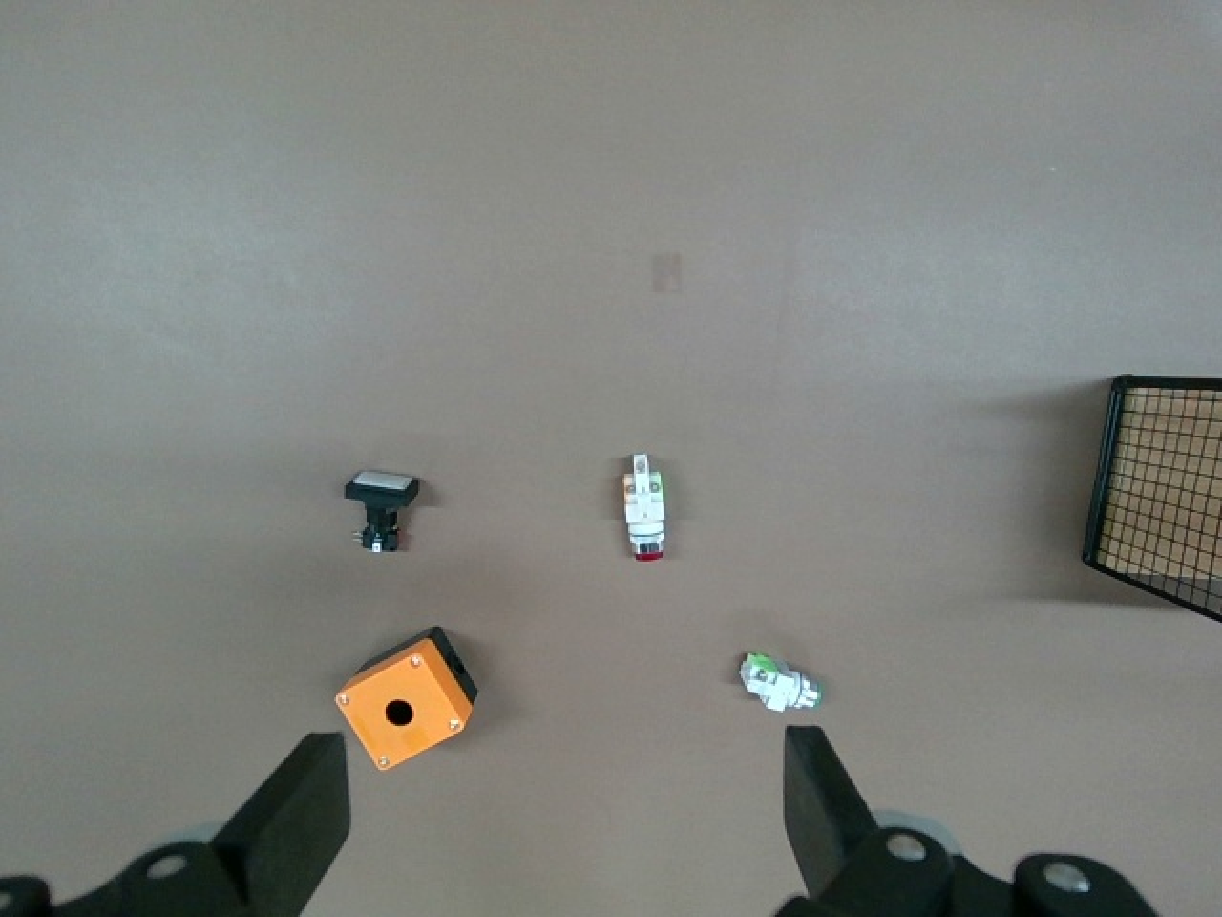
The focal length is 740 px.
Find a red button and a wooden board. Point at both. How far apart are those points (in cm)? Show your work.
Red button: pixel (648, 511), depth ≈ 57.0 cm
Wooden board: pixel (1167, 495), depth ≈ 56.6 cm
Gap in the image plane ≈ 40.2 cm
Depth gap = 57.0 − 56.6 = 0.4 cm
Straight-line distance = √(gap in the image plane² + depth gap²) = √(40.2² + 0.4²) = 40.2 cm
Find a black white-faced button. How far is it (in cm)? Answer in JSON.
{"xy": [380, 503], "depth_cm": 57.0}
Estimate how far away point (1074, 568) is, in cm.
61.3
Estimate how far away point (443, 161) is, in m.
0.566
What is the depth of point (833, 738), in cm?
63.3
